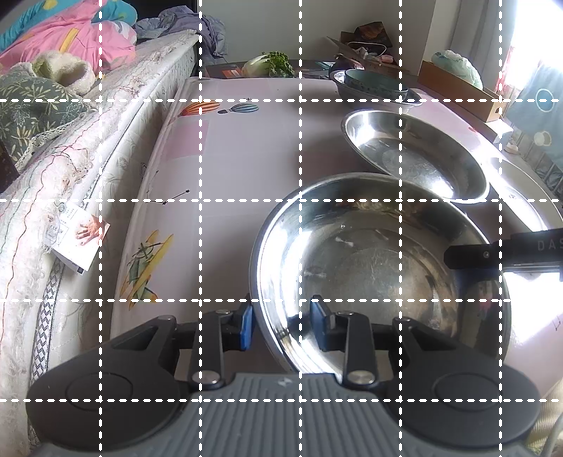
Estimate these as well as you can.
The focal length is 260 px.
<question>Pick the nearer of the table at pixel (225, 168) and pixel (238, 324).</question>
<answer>pixel (238, 324)</answer>
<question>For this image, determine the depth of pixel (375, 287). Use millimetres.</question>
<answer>175</answer>
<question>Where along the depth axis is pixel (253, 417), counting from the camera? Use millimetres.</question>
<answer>48</answer>
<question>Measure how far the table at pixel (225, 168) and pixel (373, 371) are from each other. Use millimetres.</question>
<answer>249</answer>
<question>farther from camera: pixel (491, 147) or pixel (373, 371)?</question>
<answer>pixel (491, 147)</answer>
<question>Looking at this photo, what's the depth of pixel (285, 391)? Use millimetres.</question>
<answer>57</answer>
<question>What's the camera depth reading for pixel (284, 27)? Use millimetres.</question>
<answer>1395</answer>
